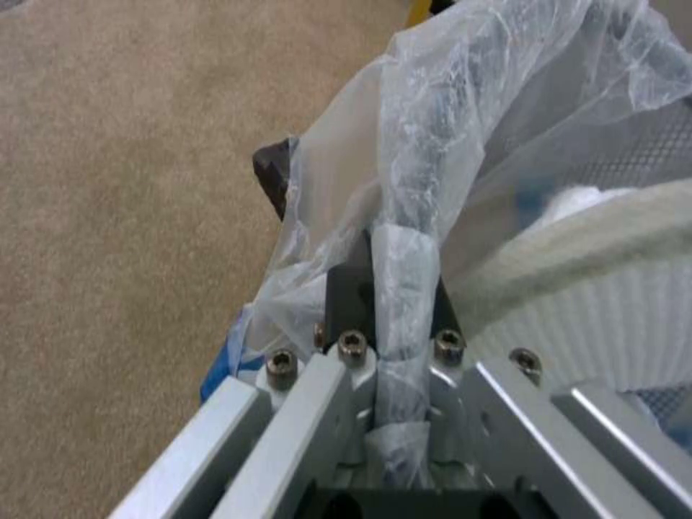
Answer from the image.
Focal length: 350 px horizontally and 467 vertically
Can you tell how far the surface at (30,415) is from the camera? Round it. Write numbers in words.
eleven inches
Can you tell how far the surface at (40,68) is from the camera? Round it. Write numbers in words.
eighteen inches
Can you tell how far the surface at (117,305) is from the camera? Round it. Write numbers in words.
fourteen inches
Can you tell how far the surface at (328,81) is from the camera? Round it. Write numbers in words.
twenty-six inches
